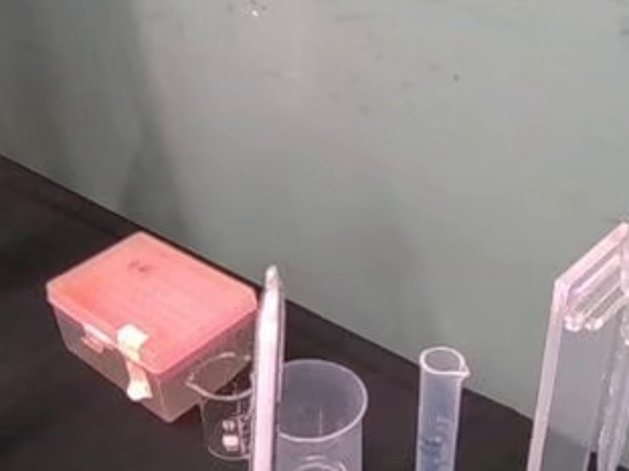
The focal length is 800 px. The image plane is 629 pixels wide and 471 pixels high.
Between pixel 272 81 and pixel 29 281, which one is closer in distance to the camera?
pixel 29 281

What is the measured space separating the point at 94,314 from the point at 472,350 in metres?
0.49

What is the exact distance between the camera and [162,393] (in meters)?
0.45

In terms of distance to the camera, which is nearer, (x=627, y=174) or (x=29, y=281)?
(x=29, y=281)

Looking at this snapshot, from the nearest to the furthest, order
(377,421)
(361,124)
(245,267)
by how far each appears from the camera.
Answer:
(377,421) < (361,124) < (245,267)

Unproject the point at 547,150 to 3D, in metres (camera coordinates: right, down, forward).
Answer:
(0.189, -0.070, 0.695)

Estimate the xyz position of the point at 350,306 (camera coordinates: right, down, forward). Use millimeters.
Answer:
(41, 86, 974)

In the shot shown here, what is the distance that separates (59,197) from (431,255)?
14.90 inches

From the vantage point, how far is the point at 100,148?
4.021 ft

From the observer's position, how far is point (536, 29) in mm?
651

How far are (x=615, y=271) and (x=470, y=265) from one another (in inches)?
21.37

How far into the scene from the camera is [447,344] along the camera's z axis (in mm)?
884

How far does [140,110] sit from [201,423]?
713 millimetres

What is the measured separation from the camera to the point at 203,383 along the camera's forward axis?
475mm

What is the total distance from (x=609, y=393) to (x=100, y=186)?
110.7 cm

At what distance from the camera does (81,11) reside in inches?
42.68

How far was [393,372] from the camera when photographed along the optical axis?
1.648 ft

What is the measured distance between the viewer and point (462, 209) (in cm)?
78.4

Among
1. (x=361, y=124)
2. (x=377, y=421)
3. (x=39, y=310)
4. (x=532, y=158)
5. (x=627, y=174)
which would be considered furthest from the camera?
(x=361, y=124)

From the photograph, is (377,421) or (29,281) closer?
(377,421)

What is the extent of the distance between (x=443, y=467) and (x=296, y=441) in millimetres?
68

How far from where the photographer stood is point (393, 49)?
0.75 meters

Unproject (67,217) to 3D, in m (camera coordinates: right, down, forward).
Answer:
(-0.219, -0.016, 0.685)
